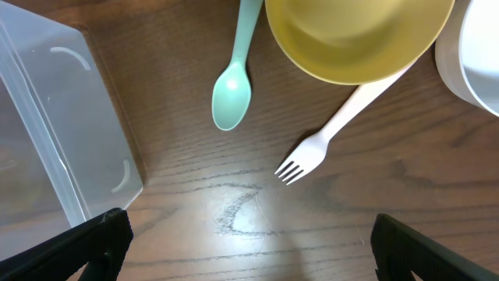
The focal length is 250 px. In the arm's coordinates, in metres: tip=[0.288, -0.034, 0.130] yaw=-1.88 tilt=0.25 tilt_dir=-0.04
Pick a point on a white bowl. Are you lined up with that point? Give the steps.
White bowl: pixel (475, 40)
Going straight down, the gripper lands at: (258, 147)
Offset right in the picture ≈ 0.172 m
Offset up in the picture ≈ 0.094 m
Picture right, in the arm's axes = (cos(yaw), sin(yaw)) = (cos(-1.88), sin(-1.88)) = (-0.304, -0.953)
Picture up, in the arm's axes = (-sin(yaw), cos(yaw)) = (0.953, -0.304)
Move = offset right · picture right + offset up · picture up = 0.172 · (-0.304, -0.953) + 0.094 · (0.953, -0.304) = (0.037, -0.192) m
Target = tip + move = (0.288, -0.034) + (0.037, -0.192) = (0.325, -0.226) m
Length of the move = √(0.037² + (-0.192)²) = 0.196 m
Lined up (within 0.02 m)? 0.196 ≥ 0.02, so no
